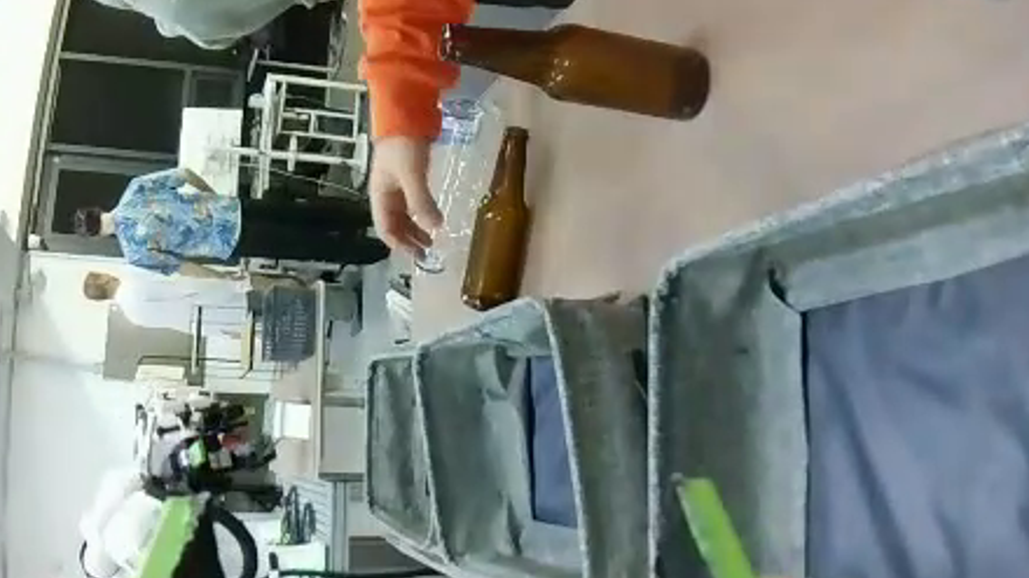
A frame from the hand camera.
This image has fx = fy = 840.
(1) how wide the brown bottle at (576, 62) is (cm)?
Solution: approx. 5.3 cm
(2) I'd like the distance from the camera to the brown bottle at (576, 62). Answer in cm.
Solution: approx. 54.5 cm
